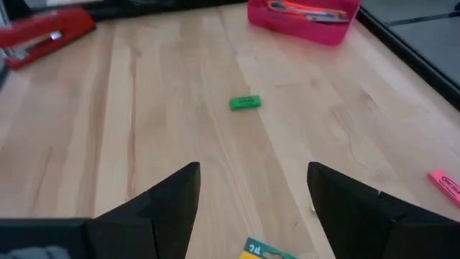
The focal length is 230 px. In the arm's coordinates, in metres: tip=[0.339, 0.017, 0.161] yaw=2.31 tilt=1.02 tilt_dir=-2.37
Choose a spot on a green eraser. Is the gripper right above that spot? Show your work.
Green eraser: at (248, 101)
Going straight down, the gripper lands at: (248, 248)
Gap right in the picture ≈ 0.007 m
Gap up in the picture ≈ 0.208 m
Picture right, in the arm's axes = (cos(yaw), sin(yaw)) = (cos(2.31), sin(2.31)) = (-0.674, 0.739)
Picture up, in the arm's axes = (-sin(yaw), cos(yaw)) = (-0.739, -0.674)
Move = gap right · picture right + gap up · picture up = 0.007 · (-0.674, 0.739) + 0.208 · (-0.739, -0.674) = (-0.158, -0.135) m
Goal = tip + move = (0.339, 0.017) + (-0.158, -0.135) = (0.181, -0.118) m
Length of the move = √((-0.158)² + (-0.135)²) = 0.208 m
Lined up (within 0.02 m)? 0.208 ≥ 0.02, so no
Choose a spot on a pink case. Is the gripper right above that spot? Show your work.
Pink case: at (325, 33)
Going straight down, the gripper lands at: (248, 248)
Gap right in the picture ≈ 0.163 m
Gap up in the picture ≈ 0.373 m
Picture right, in the arm's axes = (cos(yaw), sin(yaw)) = (cos(2.31), sin(2.31)) = (-0.674, 0.739)
Picture up, in the arm's axes = (-sin(yaw), cos(yaw)) = (-0.739, -0.674)
Move = gap right · picture right + gap up · picture up = 0.163 · (-0.674, 0.739) + 0.373 · (-0.739, -0.674) = (-0.386, -0.131) m
Goal = tip + move = (0.339, 0.017) + (-0.386, -0.131) = (-0.047, -0.114) m
Length of the move = √((-0.386)² + (-0.131)²) = 0.408 m
Lined up (within 0.02 m)? 0.408 ≥ 0.02, so no
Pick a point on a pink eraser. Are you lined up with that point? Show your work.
Pink eraser: at (440, 178)
Going straight down, the gripper lands at: (248, 248)
Gap right in the picture ≈ 0.237 m
Gap up in the picture ≈ 0.076 m
Picture right, in the arm's axes = (cos(yaw), sin(yaw)) = (cos(2.31), sin(2.31)) = (-0.674, 0.739)
Picture up, in the arm's axes = (-sin(yaw), cos(yaw)) = (-0.739, -0.674)
Move = gap right · picture right + gap up · picture up = 0.237 · (-0.674, 0.739) + 0.076 · (-0.739, -0.674) = (-0.216, 0.124) m
Goal = tip + move = (0.339, 0.017) + (-0.216, 0.124) = (0.123, 0.141) m
Length of the move = √((-0.216)² + 0.124²) = 0.249 m
Lined up (within 0.02 m)? 0.249 ≥ 0.02, so no
